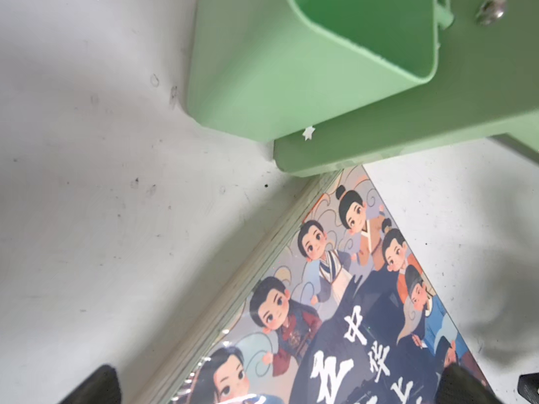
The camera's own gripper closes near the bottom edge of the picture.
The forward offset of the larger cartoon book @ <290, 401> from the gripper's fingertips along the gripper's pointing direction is 3.8 cm.
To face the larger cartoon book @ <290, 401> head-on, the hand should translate 0.8 cm right and 6.7 cm down.
